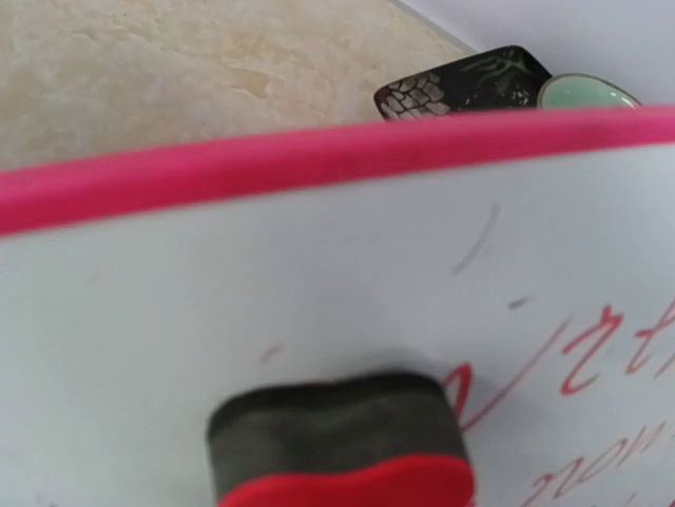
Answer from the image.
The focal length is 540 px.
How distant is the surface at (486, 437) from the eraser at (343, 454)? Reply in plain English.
~2.1 inches
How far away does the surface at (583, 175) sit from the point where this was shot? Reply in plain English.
I'd say 3.1 inches.
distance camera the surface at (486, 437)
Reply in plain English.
The depth is 4.4 inches.
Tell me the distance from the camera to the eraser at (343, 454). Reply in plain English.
2.8 inches.
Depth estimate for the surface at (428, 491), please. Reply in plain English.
I'd estimate 2.8 inches.
